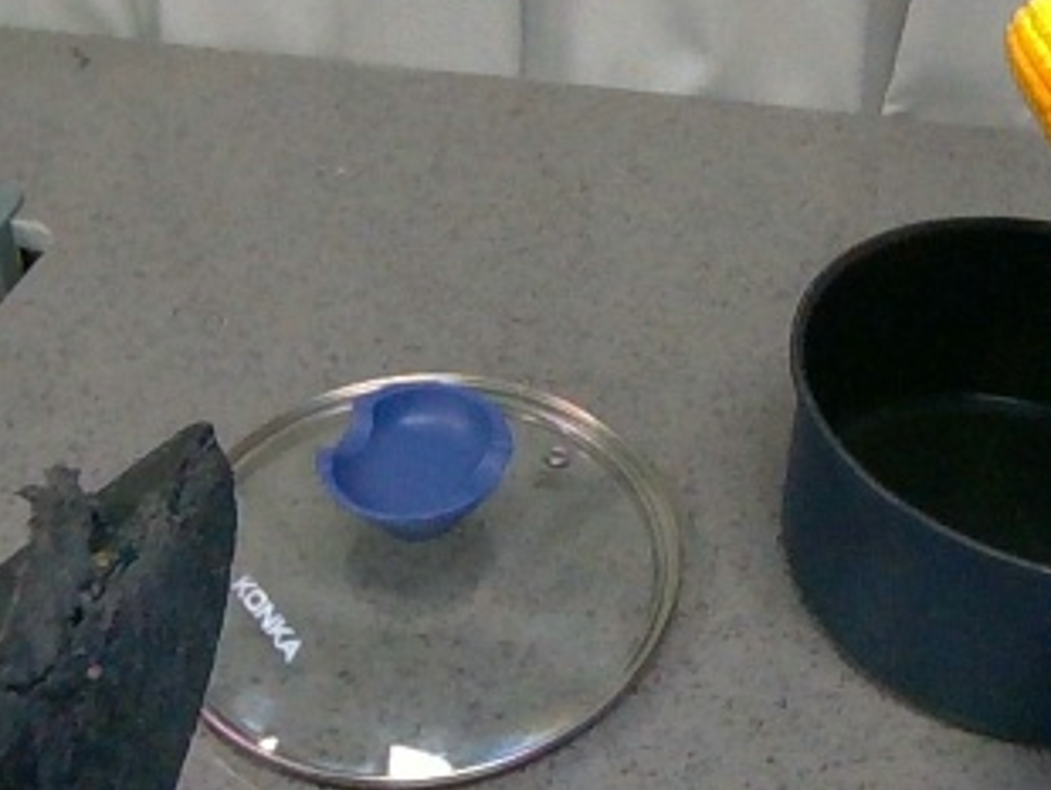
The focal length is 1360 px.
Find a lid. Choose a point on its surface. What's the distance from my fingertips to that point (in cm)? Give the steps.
Where the fingertips would meet: at (801, 473), depth ≈ 10.2 cm
Lid: at (398, 645), depth ≈ 41.9 cm
Ahead = object depth - fingertip depth = 41.9 - 10.2 = 31.7 cm
Right of the fingertips ≈ -9.3 cm
Down from the fingertips ≈ 11.1 cm
Straight-line distance = √(ahead² + right² + down²) = √(31.7² + (-9.3)² + 11.1²) = 34.9 cm
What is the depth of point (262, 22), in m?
0.739
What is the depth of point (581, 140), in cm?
68.8
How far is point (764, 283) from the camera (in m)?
0.593
